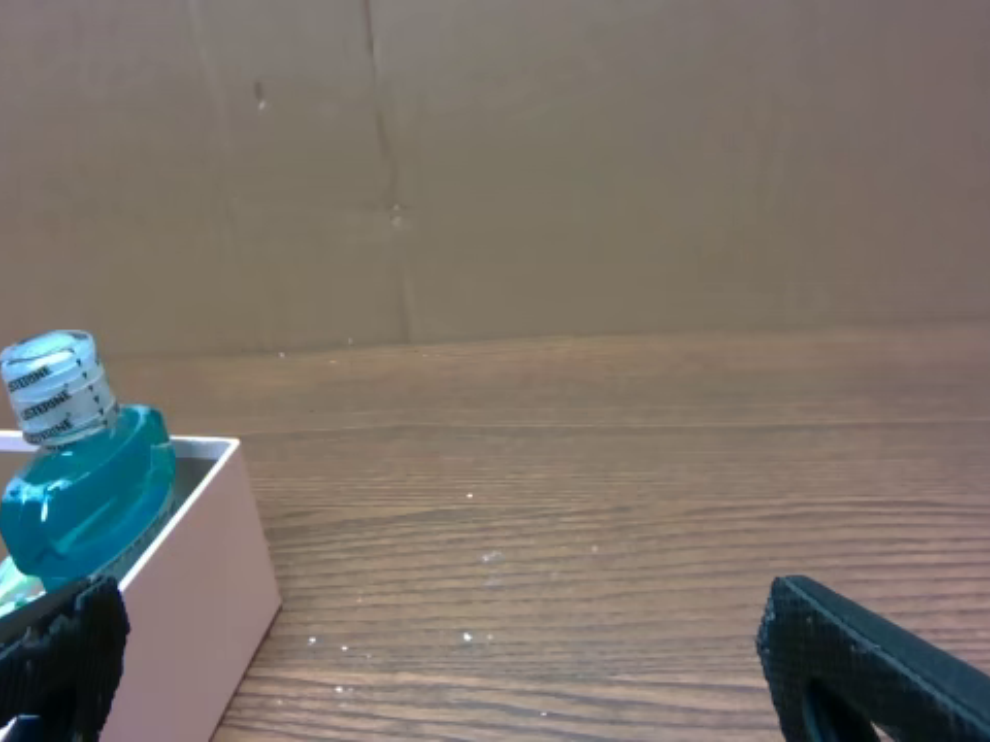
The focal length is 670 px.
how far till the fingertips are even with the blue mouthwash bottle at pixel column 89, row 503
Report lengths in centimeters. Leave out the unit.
12.4
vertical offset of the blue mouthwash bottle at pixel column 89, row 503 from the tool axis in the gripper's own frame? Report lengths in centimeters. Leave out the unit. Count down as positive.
7.2
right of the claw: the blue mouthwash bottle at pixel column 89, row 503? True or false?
False
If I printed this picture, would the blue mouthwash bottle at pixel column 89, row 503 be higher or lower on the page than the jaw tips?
Higher
